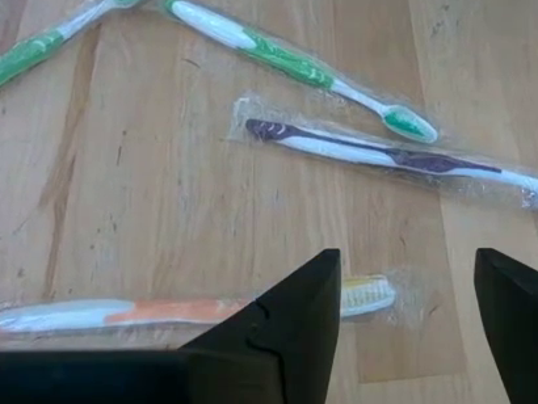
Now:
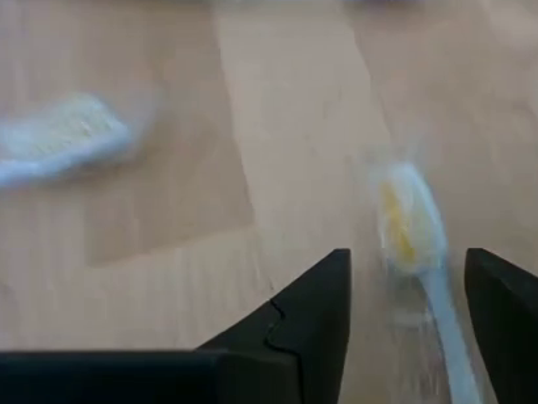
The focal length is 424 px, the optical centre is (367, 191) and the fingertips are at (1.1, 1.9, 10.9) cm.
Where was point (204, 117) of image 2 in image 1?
[437, 286]
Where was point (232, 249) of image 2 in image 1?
[451, 386]
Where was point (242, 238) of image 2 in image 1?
[458, 379]
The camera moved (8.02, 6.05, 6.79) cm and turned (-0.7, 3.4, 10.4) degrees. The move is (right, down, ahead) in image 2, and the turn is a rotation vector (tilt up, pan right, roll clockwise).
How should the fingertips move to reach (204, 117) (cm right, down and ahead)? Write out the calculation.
Same point in image 1: (437, 286)
Lens distortion: small
Without the rotation = (437, 286) rotated by (0.7, -3.4, -10.4) degrees = (427, 268)
Shift in x = 427 − 204 = 223 px
Pixels from centre = 427 − 367 = 60 px
Depth = (focal length × move right − pixels from centre × move ahead) / shift = (424 × 8.02 − 60 × 6.79) / 223 = (3400.48 − 407.4) / 223 = 2993.08 / 223 = 13.4 cm
Right of the camera = (x − centre x) × depth / focal length = (204 − 367) × 13.4 / 424 = -5.2 cm
Down from the camera = (y − centre y) × depth / focal length = (117 − 191) × 13.4 / 424 = -2.3 cm
From the fingertips = (right, down, depth) − fingertips = (-5.2, -2.3, 13.4) − (1.1, 1.9, 10.9) = (-6.3, -4.2, 2.5) cm
Is that point where the fingertips would close? no
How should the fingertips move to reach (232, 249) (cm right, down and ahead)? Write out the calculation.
Same point in image 1: (451, 386)
Lens distortion: small
Without the rotation = (451, 386) rotated by (0.7, -3.4, -10.4) degrees = (458, 362)
Shift in x = 458 − 232 = 226 px
Pixels from centre = 458 − 367 = 91 px
Depth = (focal length × move right − pixels from centre × move ahead) / shift = (424 × 8.02 − 91 × 6.79) / 226 = (3400.48 − 617.89) / 226 = 2782.59 / 226 = 12.3 cm
Right of the camera = (x − centre x) × depth / focal length = (232 − 367) × 12.3 / 424 = -3.9 cm
Down from the camera = (y − centre y) × depth / focal length = (249 − 191) × 12.3 / 424 = 1.7 cm
From the fingertips = (right, down, depth) − fingertips = (-3.9, 1.7, 12.3) − (1.1, 1.9, 10.9) = (-5.0, -0.2, 1.4) cm
Is that point where the fingertips would close? maybe
